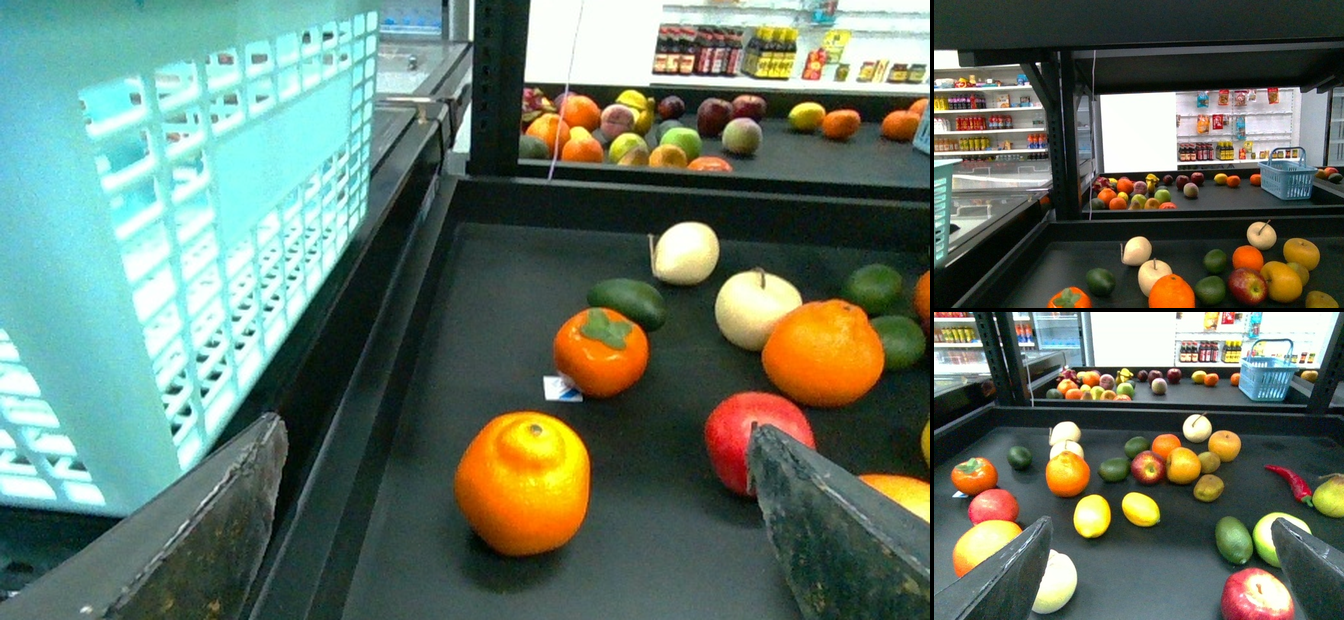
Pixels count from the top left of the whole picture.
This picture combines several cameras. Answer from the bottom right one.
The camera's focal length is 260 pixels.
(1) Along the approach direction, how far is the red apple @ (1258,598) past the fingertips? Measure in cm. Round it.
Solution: 11 centimetres.
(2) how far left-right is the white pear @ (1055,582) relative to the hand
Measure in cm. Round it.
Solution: 12 centimetres to the left.
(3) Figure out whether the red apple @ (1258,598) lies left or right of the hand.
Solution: Right.
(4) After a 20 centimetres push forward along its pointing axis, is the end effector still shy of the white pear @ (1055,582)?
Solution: No.
